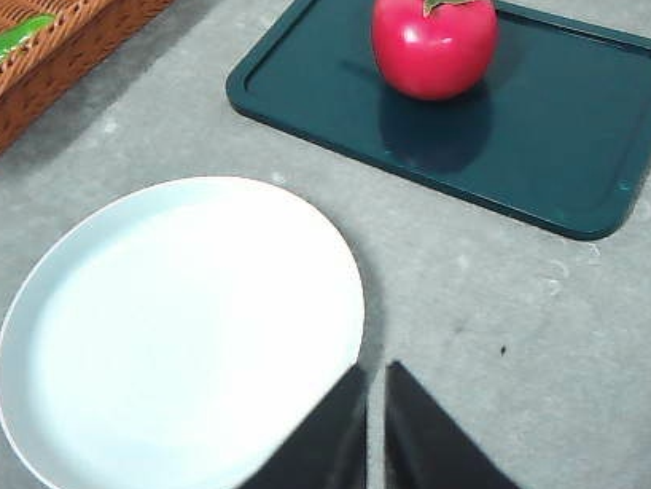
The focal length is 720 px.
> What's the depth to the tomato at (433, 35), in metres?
0.40 metres
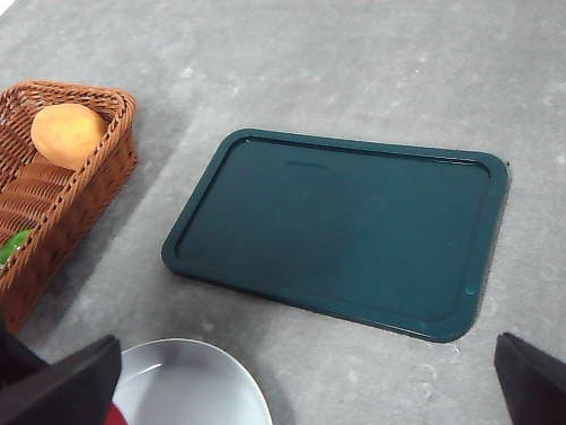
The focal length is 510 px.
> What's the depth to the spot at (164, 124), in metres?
0.57 metres
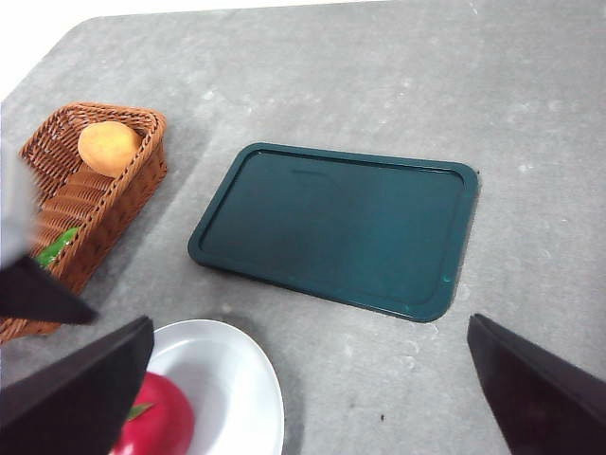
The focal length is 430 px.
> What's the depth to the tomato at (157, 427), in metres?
0.30 metres
